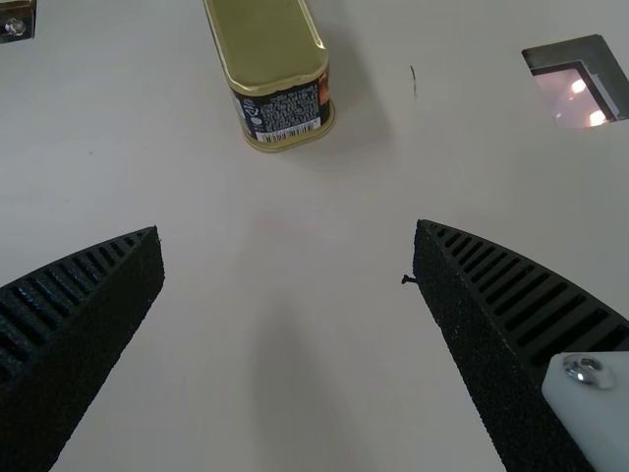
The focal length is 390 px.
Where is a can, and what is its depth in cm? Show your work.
Position in the image: (273, 54)
Endpoints: (227, 80), (326, 48)
Size in the image = sqrt((326 - 227)^2 + (80 - 48)^2) = 104 px
Actual size: about 5.0 cm
Distance = focal length * actual size / size in the image = 390 * 5.0 / 104 = 18.8 cm
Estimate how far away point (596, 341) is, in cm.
6.8
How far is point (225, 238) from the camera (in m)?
0.216
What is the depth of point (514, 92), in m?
0.237
